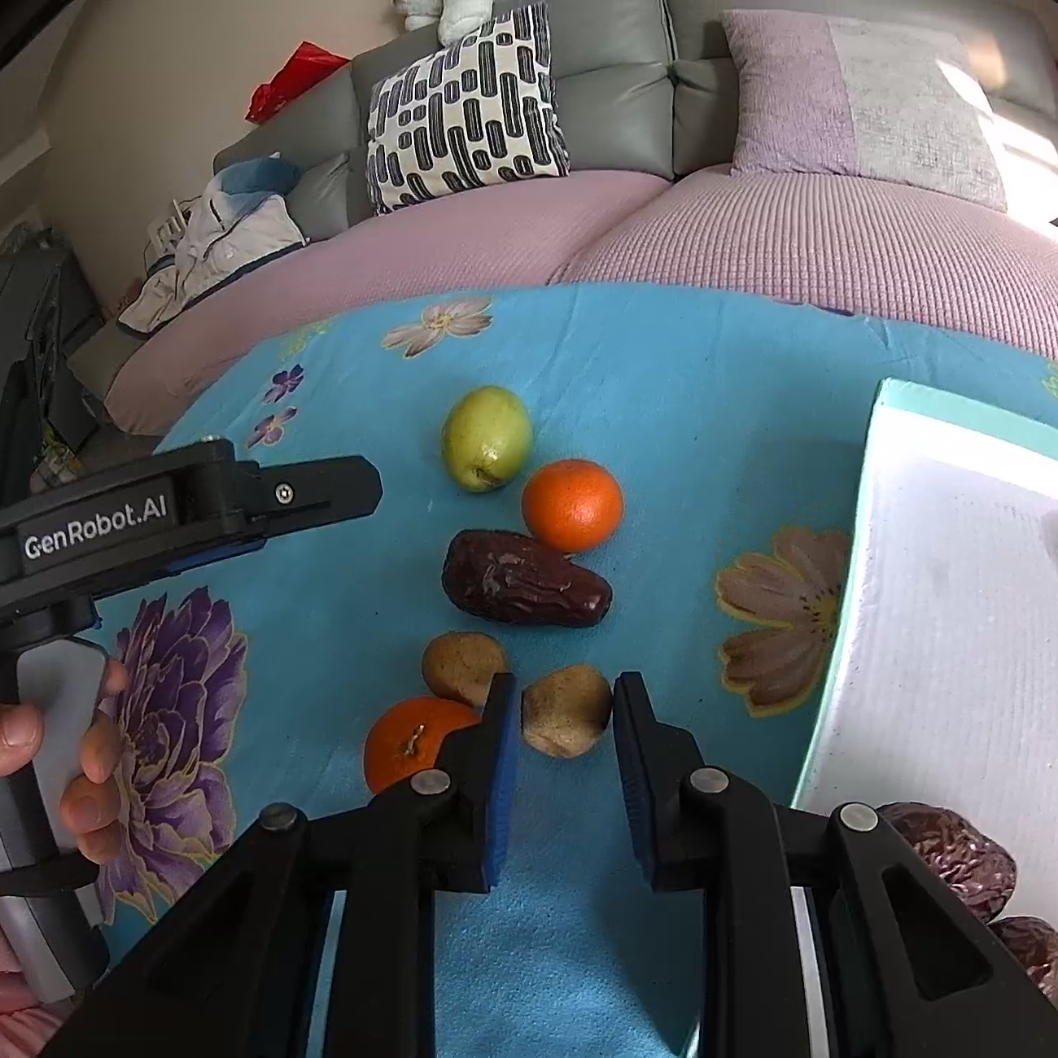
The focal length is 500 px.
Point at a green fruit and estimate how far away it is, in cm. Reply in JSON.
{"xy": [488, 427], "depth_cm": 19.5}
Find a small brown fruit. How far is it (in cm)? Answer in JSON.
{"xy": [570, 703], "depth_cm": 12.2}
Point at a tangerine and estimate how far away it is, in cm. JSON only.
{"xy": [402, 744], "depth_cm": 12.2}
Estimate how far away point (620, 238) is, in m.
0.386
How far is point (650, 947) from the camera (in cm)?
9.9
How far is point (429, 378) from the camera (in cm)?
28.1
